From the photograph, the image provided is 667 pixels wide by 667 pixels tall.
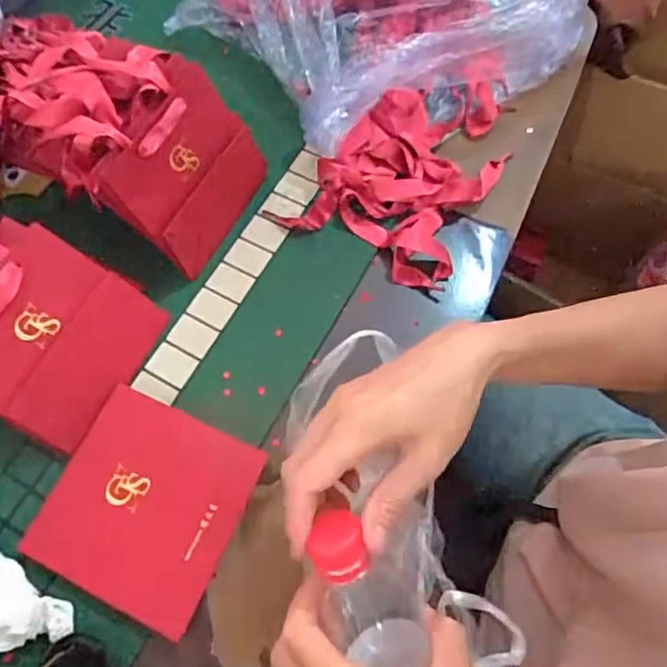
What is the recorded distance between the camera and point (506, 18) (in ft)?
1.709

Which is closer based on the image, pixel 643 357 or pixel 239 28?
pixel 643 357

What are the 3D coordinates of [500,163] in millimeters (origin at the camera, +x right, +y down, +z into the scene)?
(168, -174, 600)

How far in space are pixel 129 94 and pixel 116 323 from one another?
199 millimetres

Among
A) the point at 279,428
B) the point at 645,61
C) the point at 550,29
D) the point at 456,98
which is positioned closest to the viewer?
the point at 279,428

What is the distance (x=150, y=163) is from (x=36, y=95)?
0.123m

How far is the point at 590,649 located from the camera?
1.203ft

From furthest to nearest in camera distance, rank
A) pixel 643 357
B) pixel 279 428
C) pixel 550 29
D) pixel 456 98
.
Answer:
pixel 456 98 > pixel 550 29 > pixel 279 428 > pixel 643 357

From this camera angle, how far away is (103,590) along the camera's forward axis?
43.3cm

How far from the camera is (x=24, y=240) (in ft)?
1.534

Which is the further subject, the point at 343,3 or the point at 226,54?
the point at 226,54

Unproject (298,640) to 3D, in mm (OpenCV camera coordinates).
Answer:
(-20, 161, 331)

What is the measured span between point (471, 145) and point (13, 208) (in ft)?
1.539

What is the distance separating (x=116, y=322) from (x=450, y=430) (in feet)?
0.996

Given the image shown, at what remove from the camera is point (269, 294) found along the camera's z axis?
21.12 inches

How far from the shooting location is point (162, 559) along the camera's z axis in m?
0.445

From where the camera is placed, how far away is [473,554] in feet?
1.887

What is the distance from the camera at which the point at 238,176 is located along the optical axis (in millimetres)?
550

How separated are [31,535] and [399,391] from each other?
30.0 cm

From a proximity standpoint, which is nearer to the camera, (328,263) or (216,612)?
(216,612)

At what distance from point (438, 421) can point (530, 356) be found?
0.074 metres

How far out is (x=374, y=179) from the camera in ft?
1.847

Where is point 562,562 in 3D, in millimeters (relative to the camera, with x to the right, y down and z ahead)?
(173, 171, 483)
